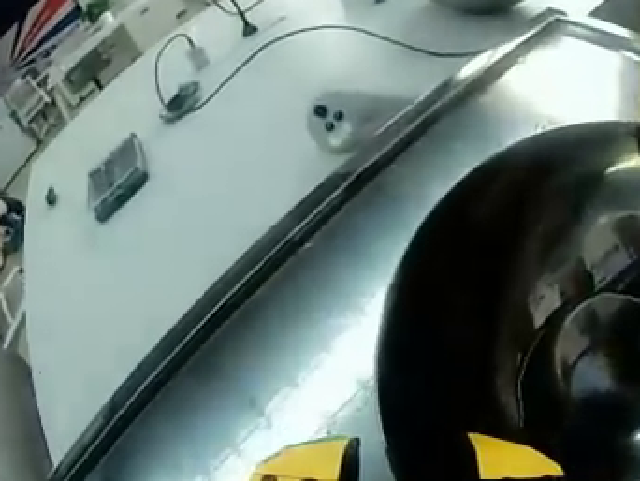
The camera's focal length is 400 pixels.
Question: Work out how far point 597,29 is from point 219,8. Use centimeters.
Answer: 111.2

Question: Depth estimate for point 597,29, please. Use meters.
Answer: 0.305

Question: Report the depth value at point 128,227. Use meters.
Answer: 0.493

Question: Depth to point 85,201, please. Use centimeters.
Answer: 62.1

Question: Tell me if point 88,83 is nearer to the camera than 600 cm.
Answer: yes

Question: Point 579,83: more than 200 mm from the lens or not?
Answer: yes

